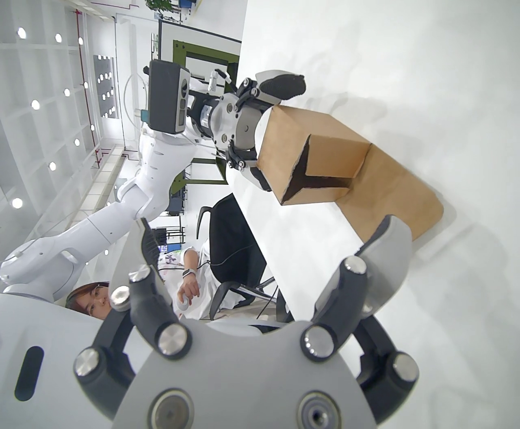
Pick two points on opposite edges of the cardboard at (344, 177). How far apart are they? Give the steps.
True span ≈ 18.9 cm
Endpoints: (263, 141), (439, 219)
Span in pixels = sqrt((439 - 263)^2 + (219 - 141)^2) = 193 px
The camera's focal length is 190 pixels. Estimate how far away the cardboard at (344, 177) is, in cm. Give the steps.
Distance = focal length * true span / span in pixels = 190 * 18.9 / 193 = 18.6 cm
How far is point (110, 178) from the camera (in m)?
4.72
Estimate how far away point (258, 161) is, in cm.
26.0
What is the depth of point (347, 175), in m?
0.20
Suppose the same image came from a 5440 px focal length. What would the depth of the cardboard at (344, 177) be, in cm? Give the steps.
Distance = focal length * true span / span in pixels = 5440 * 18.9 / 193 = 532.7 cm
